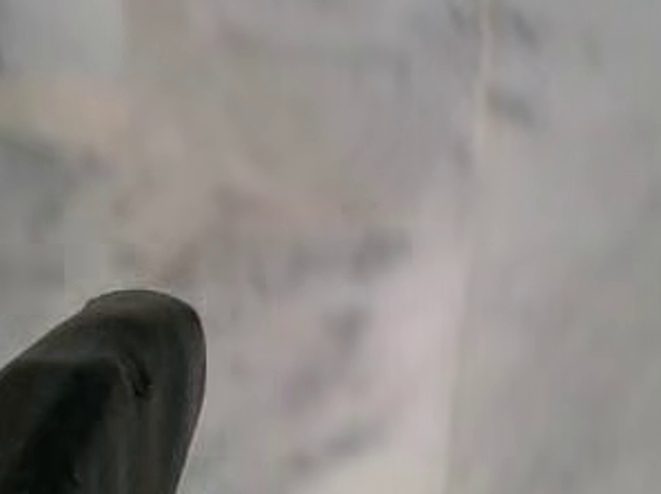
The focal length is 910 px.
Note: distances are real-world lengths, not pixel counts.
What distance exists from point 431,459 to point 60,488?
615 mm

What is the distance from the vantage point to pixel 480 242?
69.1 cm

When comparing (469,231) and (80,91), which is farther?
(80,91)

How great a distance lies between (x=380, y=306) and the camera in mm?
699

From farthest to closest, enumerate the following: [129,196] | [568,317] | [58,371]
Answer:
[129,196] → [568,317] → [58,371]

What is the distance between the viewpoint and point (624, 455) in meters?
0.621

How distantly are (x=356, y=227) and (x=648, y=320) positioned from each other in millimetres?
240

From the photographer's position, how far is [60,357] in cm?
8.0

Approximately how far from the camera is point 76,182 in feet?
2.713

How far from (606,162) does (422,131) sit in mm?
150

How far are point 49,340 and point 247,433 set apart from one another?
2.064 feet

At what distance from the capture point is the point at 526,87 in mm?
718

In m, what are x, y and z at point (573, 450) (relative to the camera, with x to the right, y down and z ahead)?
(0.176, 0.149, 0.631)

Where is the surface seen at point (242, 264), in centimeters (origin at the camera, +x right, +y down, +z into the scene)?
(-7.0, 1.5, 74.2)

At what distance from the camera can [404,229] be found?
27.99 inches

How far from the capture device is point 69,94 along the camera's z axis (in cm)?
85.4

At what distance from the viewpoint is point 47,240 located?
82.2cm

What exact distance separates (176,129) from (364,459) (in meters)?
0.336

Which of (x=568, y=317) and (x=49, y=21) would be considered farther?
(x=49, y=21)

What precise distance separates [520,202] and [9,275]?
45.7 centimetres

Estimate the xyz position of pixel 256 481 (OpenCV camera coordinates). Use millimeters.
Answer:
(-56, 181, 688)

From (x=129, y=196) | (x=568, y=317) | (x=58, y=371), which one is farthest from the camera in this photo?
(x=129, y=196)
